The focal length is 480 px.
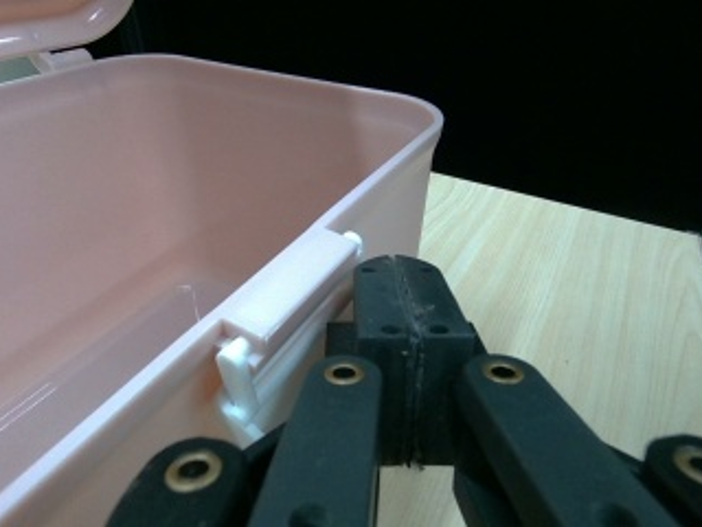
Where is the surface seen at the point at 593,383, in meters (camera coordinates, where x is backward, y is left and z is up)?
(-0.232, -0.119, -0.059)

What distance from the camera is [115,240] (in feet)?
0.790

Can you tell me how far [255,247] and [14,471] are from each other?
0.463 feet

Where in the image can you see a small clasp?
(286,319)

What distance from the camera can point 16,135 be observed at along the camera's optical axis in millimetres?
186

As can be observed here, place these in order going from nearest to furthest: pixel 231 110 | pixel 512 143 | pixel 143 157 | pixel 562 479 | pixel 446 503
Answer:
1. pixel 562 479
2. pixel 446 503
3. pixel 231 110
4. pixel 143 157
5. pixel 512 143

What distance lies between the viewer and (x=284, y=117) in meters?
0.203

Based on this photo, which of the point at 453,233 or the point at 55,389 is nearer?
the point at 55,389

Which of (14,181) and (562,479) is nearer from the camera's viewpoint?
(562,479)

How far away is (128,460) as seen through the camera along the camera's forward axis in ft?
0.212

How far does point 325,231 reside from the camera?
3.65 inches

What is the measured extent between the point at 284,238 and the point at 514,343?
133mm

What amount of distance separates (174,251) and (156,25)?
1.152m

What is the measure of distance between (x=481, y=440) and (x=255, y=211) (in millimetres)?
198

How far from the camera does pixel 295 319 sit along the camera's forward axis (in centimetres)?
7.9

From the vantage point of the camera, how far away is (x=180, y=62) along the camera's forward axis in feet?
0.710

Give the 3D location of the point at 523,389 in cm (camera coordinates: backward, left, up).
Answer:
(-6.5, -2.4, -1.7)

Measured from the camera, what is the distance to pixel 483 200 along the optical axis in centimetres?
37.8
